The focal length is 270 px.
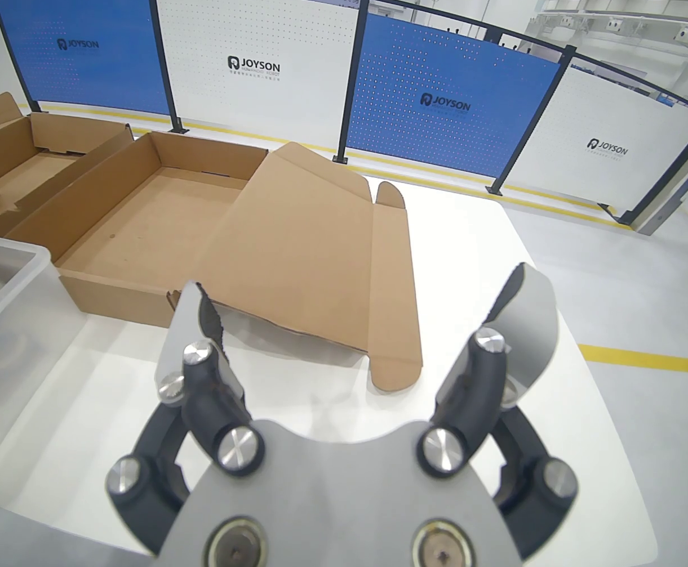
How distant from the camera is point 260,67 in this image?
1.92 meters

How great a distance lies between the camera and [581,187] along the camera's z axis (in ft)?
7.56

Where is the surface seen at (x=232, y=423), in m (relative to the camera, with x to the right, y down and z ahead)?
(-0.028, 0.035, 0.069)

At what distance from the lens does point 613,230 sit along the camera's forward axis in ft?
7.45

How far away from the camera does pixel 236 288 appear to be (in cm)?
27.0

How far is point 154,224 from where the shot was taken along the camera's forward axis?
38.5 cm

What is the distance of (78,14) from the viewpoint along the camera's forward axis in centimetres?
164.3

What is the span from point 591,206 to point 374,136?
2292 millimetres

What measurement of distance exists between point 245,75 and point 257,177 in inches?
88.77

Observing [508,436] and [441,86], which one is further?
[441,86]

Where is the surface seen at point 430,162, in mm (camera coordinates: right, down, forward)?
(796, -1103, 2379)

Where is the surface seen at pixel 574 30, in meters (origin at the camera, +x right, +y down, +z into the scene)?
(2.213, -2.412, 2.178)

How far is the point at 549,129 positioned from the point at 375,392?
269.7 cm

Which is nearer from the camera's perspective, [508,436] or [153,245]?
[508,436]

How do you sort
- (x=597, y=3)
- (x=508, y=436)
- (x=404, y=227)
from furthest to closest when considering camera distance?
1. (x=597, y=3)
2. (x=404, y=227)
3. (x=508, y=436)

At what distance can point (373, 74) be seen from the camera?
1.89m

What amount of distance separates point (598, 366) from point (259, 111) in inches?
113.61

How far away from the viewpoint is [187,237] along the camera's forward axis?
14.91 inches

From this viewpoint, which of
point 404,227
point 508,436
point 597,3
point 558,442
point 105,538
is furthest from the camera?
point 597,3

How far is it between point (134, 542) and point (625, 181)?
11.534 ft

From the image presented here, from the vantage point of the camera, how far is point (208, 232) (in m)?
0.39

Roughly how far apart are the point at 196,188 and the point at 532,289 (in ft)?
1.69

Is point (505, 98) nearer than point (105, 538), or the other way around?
point (105, 538)
